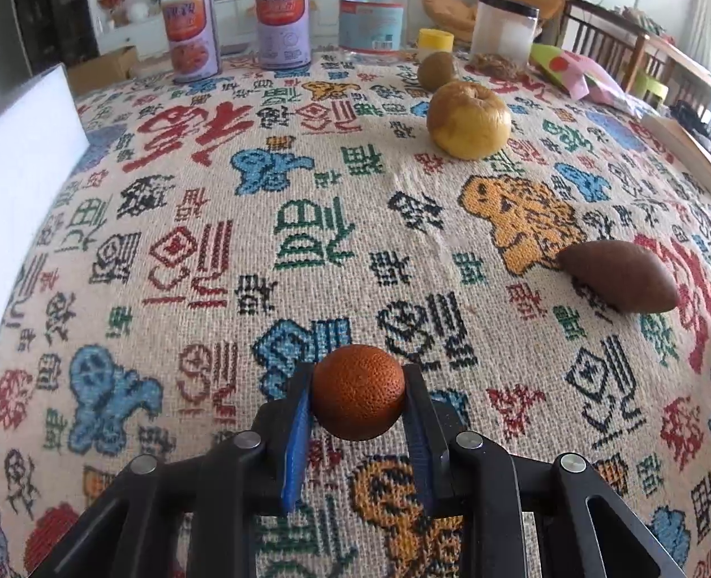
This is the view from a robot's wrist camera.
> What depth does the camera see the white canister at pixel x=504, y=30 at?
I'd estimate 336 mm.
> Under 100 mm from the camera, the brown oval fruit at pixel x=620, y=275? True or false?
false
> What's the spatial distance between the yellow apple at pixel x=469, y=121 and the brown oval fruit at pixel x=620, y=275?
About 139 mm, straight-line.
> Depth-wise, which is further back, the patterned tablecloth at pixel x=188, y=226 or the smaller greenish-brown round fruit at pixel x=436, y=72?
The smaller greenish-brown round fruit is further away.
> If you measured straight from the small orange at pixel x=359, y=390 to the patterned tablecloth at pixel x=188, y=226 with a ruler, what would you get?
~158 mm
